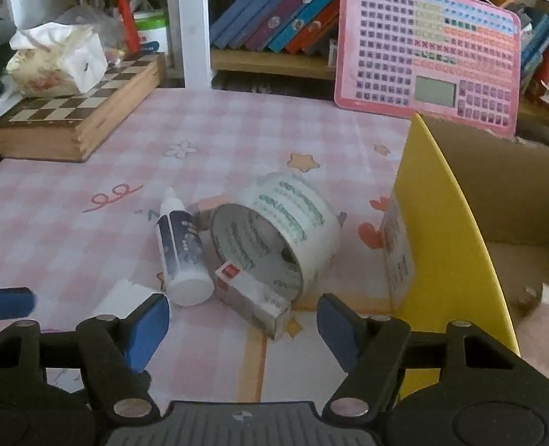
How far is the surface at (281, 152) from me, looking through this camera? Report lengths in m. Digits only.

0.412

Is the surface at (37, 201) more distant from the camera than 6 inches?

yes

